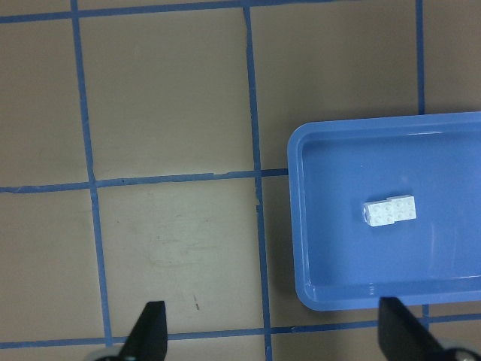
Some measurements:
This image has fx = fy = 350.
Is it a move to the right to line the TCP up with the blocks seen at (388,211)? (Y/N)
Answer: Y
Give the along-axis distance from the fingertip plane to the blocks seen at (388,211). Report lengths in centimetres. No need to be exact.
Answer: roughly 33 centimetres
